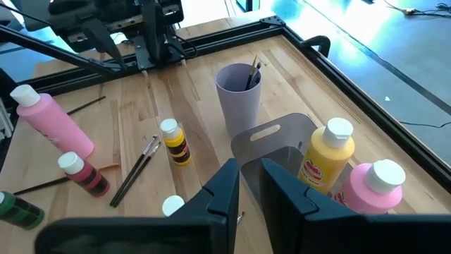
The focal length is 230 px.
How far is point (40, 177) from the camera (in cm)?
41.9
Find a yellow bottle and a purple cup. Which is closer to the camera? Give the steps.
Yellow bottle: pixel (329, 152), depth ≈ 25.3 cm
Purple cup: pixel (240, 101), depth ≈ 35.7 cm
Comparison: 25.3 < 35.7
Closer to the camera: yellow bottle
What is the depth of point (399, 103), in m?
1.612
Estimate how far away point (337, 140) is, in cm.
24.3
